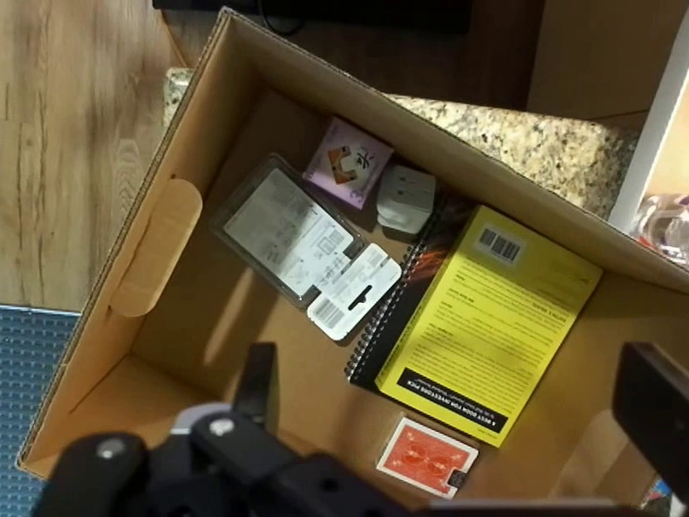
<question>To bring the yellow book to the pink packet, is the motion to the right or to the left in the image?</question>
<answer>left</answer>
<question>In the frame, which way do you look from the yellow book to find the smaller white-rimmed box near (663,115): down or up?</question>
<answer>up</answer>
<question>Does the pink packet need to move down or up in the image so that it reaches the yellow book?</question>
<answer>down</answer>
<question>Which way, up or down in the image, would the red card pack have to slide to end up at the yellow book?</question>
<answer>up</answer>
